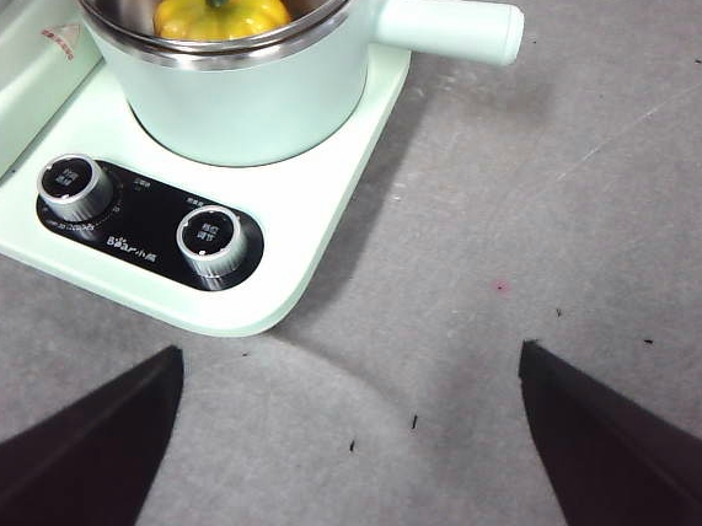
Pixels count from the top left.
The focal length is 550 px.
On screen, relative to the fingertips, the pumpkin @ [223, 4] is higher.
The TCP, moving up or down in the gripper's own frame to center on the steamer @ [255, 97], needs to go 3.3 cm up.
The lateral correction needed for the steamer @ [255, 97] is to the left.
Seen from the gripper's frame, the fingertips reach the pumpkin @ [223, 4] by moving 7.2 cm to the left, 7.7 cm up and 23.9 cm forward.
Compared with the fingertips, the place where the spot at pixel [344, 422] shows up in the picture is lower.
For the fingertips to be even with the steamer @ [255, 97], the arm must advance 17.9 cm.
